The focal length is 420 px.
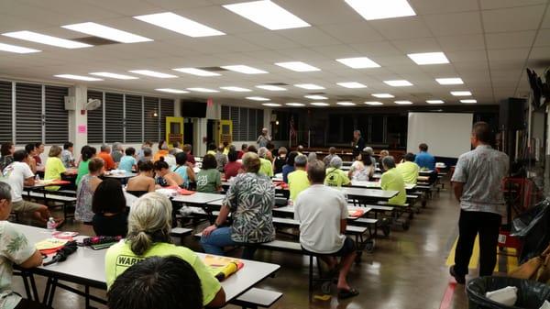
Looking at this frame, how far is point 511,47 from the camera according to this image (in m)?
5.63

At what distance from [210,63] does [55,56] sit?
2.52m

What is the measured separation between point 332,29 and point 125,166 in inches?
211

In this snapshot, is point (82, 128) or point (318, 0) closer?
point (318, 0)

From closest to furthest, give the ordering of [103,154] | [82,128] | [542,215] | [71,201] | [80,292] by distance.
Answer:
[80,292]
[542,215]
[71,201]
[103,154]
[82,128]

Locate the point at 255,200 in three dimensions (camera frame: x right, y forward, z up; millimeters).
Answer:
(-175, 3744, -406)

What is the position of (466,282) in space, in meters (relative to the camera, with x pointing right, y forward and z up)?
(1.92, 4.26, -1.29)

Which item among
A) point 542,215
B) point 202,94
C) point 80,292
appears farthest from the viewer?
point 202,94

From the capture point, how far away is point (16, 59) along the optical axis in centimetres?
735

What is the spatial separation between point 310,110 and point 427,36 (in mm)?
16054

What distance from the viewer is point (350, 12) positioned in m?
4.22

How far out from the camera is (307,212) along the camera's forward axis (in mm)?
3654

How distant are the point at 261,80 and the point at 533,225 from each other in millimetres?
6777

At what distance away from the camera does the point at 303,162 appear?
584 cm

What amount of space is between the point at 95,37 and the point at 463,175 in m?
4.75

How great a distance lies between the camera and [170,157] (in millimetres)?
8812

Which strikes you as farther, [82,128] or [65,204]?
[82,128]

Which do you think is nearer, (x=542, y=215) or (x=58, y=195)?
(x=542, y=215)

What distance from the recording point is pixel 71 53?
6668 mm

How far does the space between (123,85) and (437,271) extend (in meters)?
9.44

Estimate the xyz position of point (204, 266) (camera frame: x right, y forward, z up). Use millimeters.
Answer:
(-333, 2006, -531)

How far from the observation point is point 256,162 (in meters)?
3.92

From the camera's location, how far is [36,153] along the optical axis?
7.71 metres
